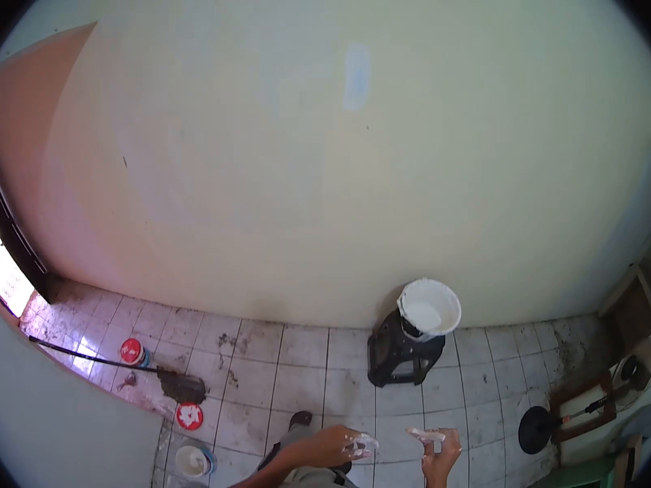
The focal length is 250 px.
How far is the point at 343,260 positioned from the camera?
3.971 ft

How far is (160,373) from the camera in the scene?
48.63 inches

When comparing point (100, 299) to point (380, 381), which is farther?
point (100, 299)

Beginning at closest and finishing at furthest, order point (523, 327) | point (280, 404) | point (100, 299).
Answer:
point (280, 404), point (523, 327), point (100, 299)

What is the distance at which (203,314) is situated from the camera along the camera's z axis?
165.1 centimetres

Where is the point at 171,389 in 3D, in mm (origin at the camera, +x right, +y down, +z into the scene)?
(-998, 927, 1180)

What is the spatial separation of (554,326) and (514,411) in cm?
89.0

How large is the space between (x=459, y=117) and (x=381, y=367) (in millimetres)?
2240

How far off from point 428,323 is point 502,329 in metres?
1.200

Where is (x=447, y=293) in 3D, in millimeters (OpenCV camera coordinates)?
(569, 226, 1049)

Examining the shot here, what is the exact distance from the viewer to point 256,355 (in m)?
1.465

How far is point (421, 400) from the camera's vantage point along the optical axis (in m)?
1.238

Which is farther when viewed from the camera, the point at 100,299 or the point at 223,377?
the point at 100,299

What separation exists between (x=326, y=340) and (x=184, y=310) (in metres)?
1.115

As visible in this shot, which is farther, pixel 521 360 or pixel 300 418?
pixel 521 360

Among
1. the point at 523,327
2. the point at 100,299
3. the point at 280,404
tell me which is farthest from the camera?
the point at 100,299

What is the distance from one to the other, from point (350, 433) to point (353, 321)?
4.067 feet

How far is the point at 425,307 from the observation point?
1012 millimetres

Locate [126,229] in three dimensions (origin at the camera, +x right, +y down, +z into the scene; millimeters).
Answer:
(-1166, -96, 1122)

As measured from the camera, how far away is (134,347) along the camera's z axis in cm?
119.4

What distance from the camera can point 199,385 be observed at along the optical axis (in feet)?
4.000

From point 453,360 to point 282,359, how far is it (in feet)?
3.800

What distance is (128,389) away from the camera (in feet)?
3.754
